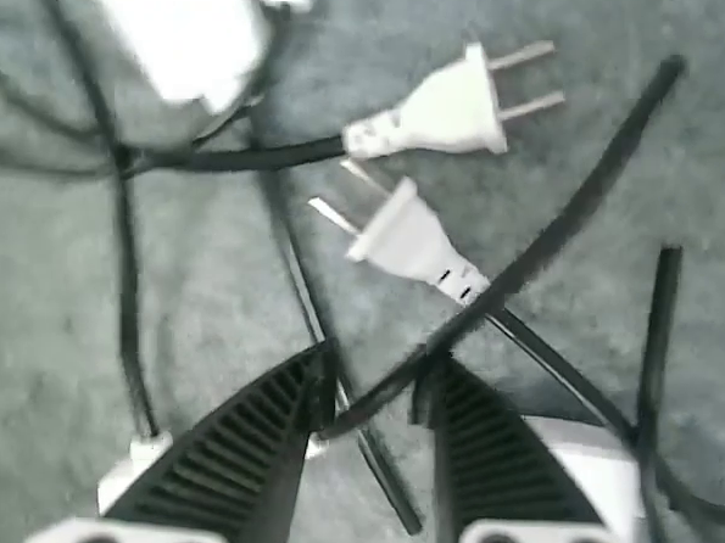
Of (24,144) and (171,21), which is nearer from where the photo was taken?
(171,21)

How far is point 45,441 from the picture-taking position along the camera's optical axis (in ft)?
0.579

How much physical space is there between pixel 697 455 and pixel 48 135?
20.3cm

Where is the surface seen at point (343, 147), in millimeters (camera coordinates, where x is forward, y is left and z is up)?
(144, 5, 32)

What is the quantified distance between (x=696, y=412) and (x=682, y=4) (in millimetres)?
107

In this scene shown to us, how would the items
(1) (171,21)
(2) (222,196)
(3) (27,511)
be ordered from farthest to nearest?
(3) (27,511) → (2) (222,196) → (1) (171,21)

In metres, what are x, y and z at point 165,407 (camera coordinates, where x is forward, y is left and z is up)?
(0.169, 0.060, -0.041)

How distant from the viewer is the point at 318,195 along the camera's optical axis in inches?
5.89

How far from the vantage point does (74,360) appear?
0.555 feet

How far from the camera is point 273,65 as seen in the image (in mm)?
144

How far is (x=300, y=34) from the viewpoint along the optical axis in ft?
0.465

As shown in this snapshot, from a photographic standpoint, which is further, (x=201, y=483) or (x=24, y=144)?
(x=24, y=144)

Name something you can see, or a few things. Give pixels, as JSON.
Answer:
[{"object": "black cord", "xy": [551, 236]}]

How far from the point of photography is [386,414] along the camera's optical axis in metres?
0.162

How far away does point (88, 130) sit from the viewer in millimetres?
153

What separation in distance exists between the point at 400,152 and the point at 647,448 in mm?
97

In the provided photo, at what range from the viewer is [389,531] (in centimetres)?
17.1

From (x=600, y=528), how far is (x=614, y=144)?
0.097 metres
